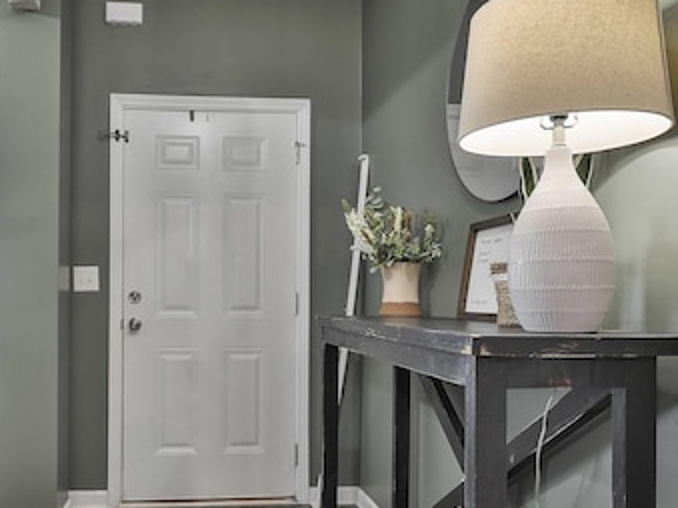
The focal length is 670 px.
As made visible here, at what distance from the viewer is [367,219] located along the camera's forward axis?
268 cm

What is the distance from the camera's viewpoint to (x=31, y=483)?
8.82 feet

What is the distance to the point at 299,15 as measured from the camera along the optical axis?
11.7 feet

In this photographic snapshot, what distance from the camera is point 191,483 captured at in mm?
3239

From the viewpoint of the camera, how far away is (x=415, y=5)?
2891 mm

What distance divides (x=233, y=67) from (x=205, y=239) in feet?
2.88

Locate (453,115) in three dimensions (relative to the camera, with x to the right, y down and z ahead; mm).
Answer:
(365, -458, 2395)

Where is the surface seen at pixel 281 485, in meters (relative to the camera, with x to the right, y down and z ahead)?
(-0.30, 1.18, 3.36)

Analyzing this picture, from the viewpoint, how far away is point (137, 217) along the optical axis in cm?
325

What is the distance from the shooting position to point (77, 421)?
311 cm

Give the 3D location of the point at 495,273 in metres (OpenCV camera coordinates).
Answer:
(0.41, 0.06, 1.92)

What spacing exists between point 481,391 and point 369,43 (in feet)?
8.72

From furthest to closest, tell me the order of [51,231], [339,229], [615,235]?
1. [339,229]
2. [51,231]
3. [615,235]

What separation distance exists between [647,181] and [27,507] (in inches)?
102

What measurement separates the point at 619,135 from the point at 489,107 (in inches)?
12.4

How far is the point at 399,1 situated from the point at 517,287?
2.12 meters

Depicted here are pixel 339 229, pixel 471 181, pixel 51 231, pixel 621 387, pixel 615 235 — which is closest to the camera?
pixel 621 387

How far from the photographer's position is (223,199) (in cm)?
338

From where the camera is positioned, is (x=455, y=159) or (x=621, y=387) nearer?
(x=621, y=387)

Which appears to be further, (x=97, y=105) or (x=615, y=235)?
(x=97, y=105)

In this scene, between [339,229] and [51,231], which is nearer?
[51,231]

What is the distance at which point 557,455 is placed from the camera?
5.73 ft

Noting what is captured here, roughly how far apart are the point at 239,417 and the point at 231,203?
1087 millimetres
